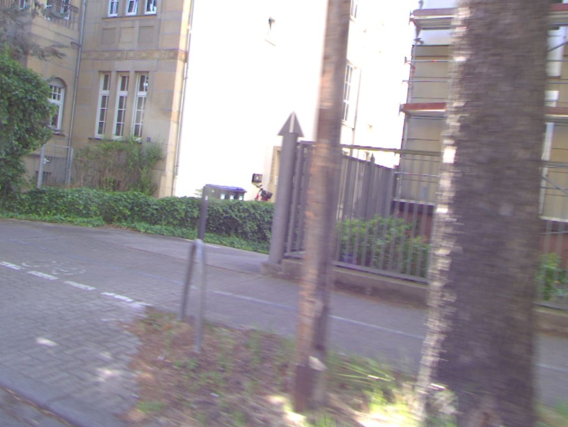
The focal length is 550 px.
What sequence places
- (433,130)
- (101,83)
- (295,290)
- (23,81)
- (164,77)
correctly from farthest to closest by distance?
1. (101,83)
2. (164,77)
3. (433,130)
4. (23,81)
5. (295,290)

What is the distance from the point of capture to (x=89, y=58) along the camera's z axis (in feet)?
61.4

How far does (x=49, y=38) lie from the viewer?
17.9 metres

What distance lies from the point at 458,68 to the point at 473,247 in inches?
39.3

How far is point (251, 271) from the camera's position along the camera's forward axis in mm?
8721

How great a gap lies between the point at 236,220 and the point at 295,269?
7.14 metres

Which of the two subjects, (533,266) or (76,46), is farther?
(76,46)

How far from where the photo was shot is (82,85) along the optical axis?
18851mm

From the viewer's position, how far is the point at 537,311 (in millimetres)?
3049

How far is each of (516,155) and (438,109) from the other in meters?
9.52

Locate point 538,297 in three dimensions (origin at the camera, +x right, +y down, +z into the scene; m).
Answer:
(1.40, 0.44, 3.05)

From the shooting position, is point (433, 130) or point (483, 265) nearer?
point (483, 265)

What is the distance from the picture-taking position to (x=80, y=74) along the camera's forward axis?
18.9m

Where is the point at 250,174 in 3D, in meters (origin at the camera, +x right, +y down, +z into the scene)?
(-1.32, -1.48, 21.41)

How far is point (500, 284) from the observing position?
2.95 metres

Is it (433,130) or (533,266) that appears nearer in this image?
(533,266)

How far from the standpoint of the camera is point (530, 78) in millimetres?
2943

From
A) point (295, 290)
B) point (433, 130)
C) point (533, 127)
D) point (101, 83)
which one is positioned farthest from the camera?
point (101, 83)

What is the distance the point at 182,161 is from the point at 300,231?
32.8 feet

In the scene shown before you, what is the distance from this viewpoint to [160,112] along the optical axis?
56.2 feet

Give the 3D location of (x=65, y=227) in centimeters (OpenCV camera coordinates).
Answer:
(-447, 28, 1114)

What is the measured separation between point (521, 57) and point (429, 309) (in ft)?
15.4

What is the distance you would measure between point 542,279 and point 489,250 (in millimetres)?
446
